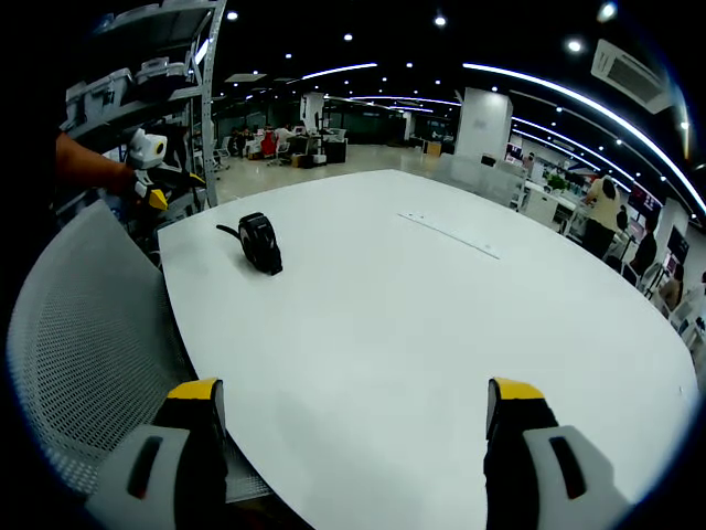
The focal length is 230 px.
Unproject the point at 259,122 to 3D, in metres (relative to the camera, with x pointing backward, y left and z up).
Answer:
(-5.071, 2.674, 4.199)

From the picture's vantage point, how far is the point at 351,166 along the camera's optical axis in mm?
4372

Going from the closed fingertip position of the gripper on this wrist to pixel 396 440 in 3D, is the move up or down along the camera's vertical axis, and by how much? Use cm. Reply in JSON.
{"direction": "down", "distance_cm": 9.6}

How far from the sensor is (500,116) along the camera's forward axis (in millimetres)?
3591

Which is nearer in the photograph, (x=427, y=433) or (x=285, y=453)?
(x=285, y=453)

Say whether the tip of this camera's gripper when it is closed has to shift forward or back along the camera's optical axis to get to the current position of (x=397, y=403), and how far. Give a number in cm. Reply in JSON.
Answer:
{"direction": "forward", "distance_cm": 8.6}

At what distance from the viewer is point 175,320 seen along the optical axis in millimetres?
266

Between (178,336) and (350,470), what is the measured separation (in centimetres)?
28.1

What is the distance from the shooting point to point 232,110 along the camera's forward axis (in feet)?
15.085

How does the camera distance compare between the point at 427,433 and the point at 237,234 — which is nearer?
the point at 427,433

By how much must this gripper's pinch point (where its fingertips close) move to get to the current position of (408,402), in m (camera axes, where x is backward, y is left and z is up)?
(-0.088, -0.051, -0.073)

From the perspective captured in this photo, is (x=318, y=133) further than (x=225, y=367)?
Yes

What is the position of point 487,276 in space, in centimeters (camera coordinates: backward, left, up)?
(-41.4, -26.1, -0.6)

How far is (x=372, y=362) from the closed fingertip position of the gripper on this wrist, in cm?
13.5

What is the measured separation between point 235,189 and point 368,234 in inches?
139.07

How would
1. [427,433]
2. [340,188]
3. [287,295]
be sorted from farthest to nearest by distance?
[340,188] > [287,295] > [427,433]

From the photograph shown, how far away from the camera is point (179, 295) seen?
30.6 cm

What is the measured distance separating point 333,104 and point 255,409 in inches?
266.96

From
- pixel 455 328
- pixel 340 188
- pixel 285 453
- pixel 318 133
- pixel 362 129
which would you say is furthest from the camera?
pixel 362 129

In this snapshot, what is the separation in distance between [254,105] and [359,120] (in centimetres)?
302.1

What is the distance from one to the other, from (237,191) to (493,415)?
3790mm

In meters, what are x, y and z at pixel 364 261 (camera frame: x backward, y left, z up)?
(-0.424, -0.015, 0.022)

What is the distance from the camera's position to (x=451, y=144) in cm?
500.3

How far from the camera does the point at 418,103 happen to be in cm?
494.9

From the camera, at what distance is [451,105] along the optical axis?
4639 mm

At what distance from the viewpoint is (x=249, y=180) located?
140.78 inches

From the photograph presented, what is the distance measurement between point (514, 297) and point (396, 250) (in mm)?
256
